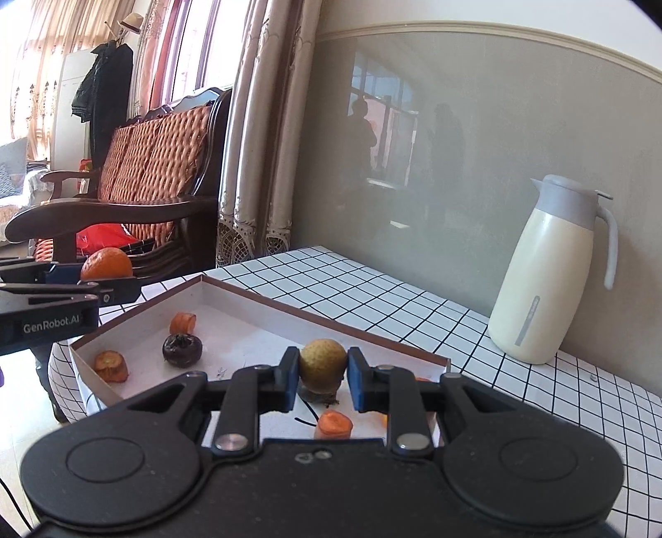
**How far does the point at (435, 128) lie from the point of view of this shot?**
Close to 53.0 centimetres.

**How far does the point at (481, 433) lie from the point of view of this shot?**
Close to 5.5 centimetres.

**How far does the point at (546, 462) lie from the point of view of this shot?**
Close to 4.1 centimetres.

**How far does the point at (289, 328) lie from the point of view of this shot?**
Close to 37.2 centimetres.

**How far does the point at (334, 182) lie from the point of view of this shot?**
Close to 71.7 centimetres.

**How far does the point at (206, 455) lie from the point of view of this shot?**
Close to 5.2 centimetres.

